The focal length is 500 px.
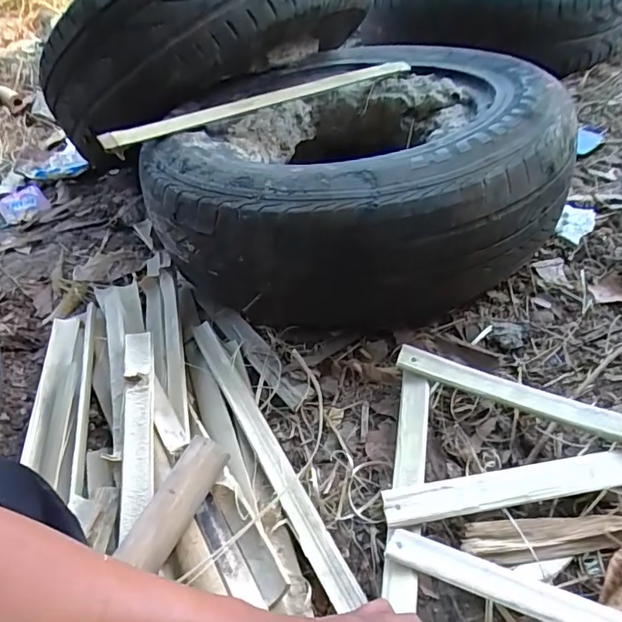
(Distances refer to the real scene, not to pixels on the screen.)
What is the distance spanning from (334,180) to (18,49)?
1.63m

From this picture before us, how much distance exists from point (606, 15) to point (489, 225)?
0.88 metres

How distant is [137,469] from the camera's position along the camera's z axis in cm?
46.9

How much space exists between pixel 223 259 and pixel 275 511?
0.884 feet

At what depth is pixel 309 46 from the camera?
905 millimetres

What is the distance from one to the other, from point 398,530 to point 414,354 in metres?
0.18

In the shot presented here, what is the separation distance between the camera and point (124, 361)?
1.794ft

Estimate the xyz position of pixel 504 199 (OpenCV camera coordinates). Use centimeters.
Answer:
(19.8, -11.5, 51.2)

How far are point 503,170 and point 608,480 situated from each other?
0.31m

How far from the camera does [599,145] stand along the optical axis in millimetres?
880

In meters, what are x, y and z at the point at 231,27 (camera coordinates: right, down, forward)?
(-0.111, -0.396, 0.696)

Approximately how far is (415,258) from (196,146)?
32.3cm

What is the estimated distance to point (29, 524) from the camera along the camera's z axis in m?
0.28

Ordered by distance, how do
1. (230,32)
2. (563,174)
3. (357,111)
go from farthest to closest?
(357,111) → (230,32) → (563,174)

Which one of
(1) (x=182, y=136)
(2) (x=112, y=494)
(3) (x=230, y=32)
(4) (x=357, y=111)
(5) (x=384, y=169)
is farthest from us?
(4) (x=357, y=111)

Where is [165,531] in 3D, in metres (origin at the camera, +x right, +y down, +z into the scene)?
(-0.116, 0.176, 0.399)

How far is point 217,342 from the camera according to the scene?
0.61 metres

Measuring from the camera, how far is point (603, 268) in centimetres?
66.8

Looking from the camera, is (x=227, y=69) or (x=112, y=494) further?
(x=227, y=69)

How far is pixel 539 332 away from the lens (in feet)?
1.96

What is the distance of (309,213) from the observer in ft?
1.61

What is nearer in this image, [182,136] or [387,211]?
[387,211]

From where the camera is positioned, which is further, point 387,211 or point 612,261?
point 612,261
